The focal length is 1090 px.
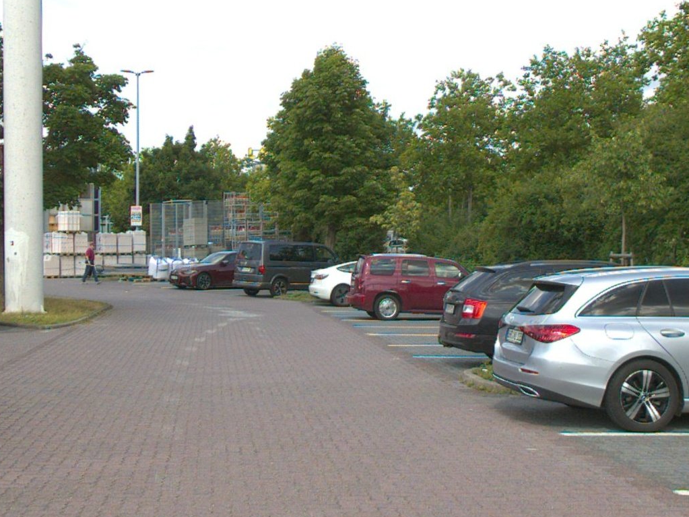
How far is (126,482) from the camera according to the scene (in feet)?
24.4

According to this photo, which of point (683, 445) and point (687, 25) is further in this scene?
point (687, 25)

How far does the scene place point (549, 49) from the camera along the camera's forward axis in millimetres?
57611

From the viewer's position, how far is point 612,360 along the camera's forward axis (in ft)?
33.0

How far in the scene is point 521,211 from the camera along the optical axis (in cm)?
3977

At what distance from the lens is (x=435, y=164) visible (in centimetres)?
6859

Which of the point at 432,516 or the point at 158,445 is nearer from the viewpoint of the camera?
the point at 432,516

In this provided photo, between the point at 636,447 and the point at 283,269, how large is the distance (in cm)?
3056

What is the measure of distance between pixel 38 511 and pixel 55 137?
24453 millimetres

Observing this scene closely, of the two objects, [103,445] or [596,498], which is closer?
[596,498]

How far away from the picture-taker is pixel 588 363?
1006 centimetres

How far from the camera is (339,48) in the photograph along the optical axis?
1910 inches

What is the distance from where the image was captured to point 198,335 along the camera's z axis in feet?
68.8

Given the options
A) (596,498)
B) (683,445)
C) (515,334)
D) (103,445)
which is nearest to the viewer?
(596,498)

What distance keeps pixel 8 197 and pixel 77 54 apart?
4.55 meters

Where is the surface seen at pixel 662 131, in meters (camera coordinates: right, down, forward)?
(8.70, -3.31, 30.37)

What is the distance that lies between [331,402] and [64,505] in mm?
5445

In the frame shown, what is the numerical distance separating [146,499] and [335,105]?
133 feet

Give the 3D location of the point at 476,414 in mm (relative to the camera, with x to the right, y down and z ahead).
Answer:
(1339, 1512, 11181)

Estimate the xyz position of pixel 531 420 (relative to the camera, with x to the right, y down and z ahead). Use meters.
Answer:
(1.83, 1.50, 10.75)

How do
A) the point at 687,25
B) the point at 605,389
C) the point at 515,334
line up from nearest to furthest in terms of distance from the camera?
the point at 605,389 < the point at 515,334 < the point at 687,25

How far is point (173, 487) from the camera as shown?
7.28 metres

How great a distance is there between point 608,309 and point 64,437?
16.7 ft
